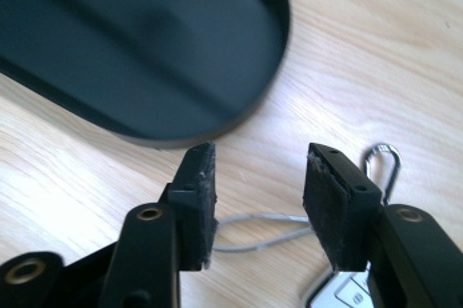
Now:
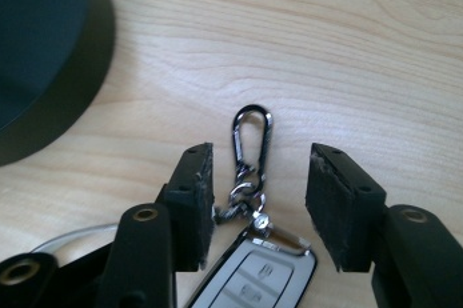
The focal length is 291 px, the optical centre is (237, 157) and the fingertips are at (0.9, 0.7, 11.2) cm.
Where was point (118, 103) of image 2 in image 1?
[276, 118]
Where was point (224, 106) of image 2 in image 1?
[358, 138]
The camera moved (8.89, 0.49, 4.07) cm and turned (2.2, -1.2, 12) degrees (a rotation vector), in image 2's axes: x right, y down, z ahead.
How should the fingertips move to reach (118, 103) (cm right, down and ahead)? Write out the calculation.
Match in image 1: (276, 118)
Lens distortion: small
Without the rotation = (276, 118) rotated by (-2.2, 1.2, -12) degrees = (274, 121)
Parallax in x = 274 - 118 = 156 px
Pixels from centre = 274 - 237 = 37 px
Depth = (focal length * move right - pixels from centre * move ahead) / parallax = (291 * 8.89 - 37 * 4.07) / 156 = (2586.99 - 150.59) / 156 = 2436.4 / 156 = 15.6 cm
Right of the camera = (x - centre x) * depth / focal length = (118 - 237) * 15.6 / 291 = -6.4 cm
Down from the camera = (y - centre y) * depth / focal length = (103 - 157) * 15.6 / 291 = -2.9 cm
From the fingertips = (right, down, depth) - fingertips = (-6.4, -2.9, 15.6) - (0.9, 0.7, 11.2) = (-7.3, -3.6, 4.4) cm
Between the fingers? no
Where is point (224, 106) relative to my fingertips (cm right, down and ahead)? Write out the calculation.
Match in image 1: (358, 138)
Lens distortion: small
Without the rotation = (358, 138) rotated by (-2.2, 1.2, -12) degrees = (359, 124)
Parallax in x = 359 - 224 = 135 px
Pixels from centre = 359 - 237 = 122 px
Depth = (focal length * move right - pixels from centre * move ahead) / parallax = (291 * 8.89 - 122 * 4.07) / 135 = (2586.99 - 496.54) / 135 = 2090.45 / 135 = 15.5 cm
Right of the camera = (x - centre x) * depth / focal length = (224 - 237) * 15.5 / 291 = -0.7 cm
Down from the camera = (y - centre y) * depth / focal length = (106 - 157) * 15.5 / 291 = -2.7 cm
From the fingertips = (right, down, depth) - fingertips = (-0.7, -2.7, 15.5) - (0.9, 0.7, 11.2) = (-1.6, -3.4, 4.3) cm
Between the fingers? no
